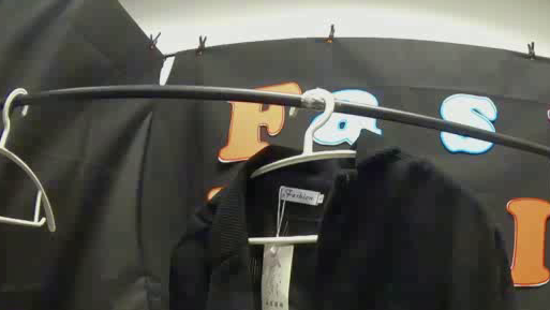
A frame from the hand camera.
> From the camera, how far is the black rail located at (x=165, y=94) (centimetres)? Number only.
43.7
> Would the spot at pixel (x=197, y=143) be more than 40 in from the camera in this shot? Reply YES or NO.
YES
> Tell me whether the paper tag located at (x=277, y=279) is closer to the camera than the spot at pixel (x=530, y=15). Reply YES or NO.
YES
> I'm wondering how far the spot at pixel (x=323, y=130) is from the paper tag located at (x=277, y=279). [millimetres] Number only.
852
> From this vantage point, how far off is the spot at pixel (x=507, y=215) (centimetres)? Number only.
91.1
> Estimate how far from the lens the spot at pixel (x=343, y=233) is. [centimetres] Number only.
27.5
